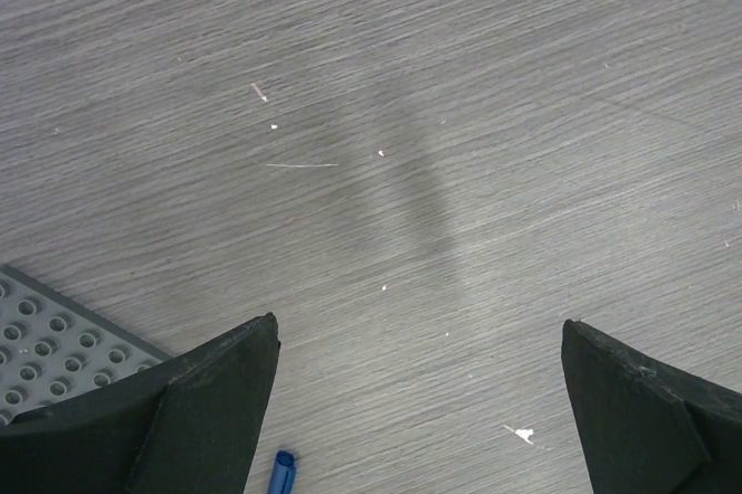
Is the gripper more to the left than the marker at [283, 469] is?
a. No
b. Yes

a

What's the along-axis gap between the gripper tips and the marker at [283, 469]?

0.8 centimetres

